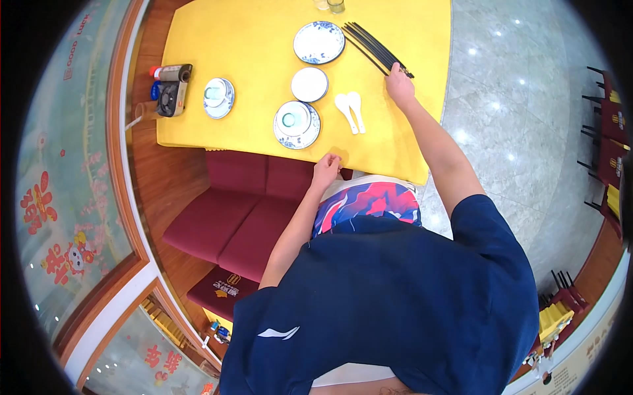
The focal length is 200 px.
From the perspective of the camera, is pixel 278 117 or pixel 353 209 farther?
pixel 278 117

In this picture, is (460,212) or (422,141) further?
(422,141)

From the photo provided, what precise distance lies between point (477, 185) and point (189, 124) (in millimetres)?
1023

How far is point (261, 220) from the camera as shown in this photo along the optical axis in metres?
0.84

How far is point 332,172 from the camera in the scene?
1.865 feet

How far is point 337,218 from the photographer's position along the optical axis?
0.47 m

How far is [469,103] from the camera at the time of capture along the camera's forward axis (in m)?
1.04

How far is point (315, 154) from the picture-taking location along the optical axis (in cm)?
66.9

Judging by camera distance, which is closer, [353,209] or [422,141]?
[422,141]

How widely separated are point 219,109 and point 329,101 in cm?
43.0

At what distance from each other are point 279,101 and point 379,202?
470 millimetres

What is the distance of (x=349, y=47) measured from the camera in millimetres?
500

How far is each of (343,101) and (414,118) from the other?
0.26 m

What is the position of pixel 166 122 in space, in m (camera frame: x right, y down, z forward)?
(-0.777, -0.385, 0.691)

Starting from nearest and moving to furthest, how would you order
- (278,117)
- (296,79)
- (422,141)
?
(422,141) < (296,79) < (278,117)

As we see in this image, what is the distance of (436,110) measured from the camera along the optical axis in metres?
0.54

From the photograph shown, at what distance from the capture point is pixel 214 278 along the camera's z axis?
1.19 meters

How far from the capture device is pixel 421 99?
0.53 m

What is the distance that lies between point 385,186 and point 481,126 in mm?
1243

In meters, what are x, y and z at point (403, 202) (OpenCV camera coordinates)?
(0.188, 0.000, 0.474)

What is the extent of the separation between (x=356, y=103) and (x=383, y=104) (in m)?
0.08

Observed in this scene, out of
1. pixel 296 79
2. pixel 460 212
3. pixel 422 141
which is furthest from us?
pixel 296 79

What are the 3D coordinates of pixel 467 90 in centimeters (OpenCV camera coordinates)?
(97.6, -78.4, 99.8)
